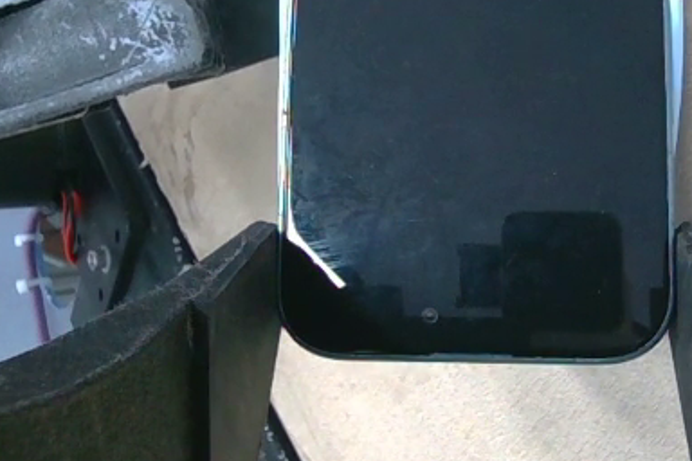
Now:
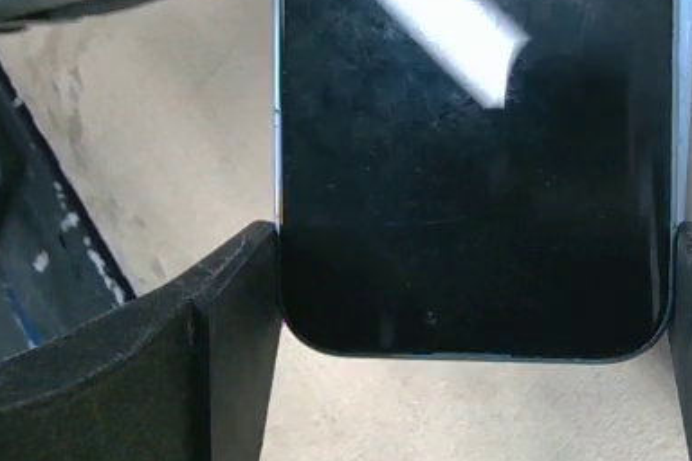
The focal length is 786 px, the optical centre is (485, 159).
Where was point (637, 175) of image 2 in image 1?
moved
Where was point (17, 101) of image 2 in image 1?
[143, 163]
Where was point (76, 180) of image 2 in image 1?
[190, 235]
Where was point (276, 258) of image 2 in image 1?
on the gripper
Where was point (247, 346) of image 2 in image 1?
on the gripper
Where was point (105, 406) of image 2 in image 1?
on the gripper
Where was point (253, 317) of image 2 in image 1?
on the gripper
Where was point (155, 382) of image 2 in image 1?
on the gripper
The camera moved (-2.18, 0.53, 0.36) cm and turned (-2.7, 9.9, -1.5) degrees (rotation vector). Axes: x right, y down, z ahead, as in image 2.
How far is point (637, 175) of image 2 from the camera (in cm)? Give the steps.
In image 1: it moved, so can't triangulate
Depth: about 13.6 cm
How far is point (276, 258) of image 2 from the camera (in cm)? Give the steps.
In image 1: it moves with the camera, so can't triangulate
Depth: about 13.8 cm
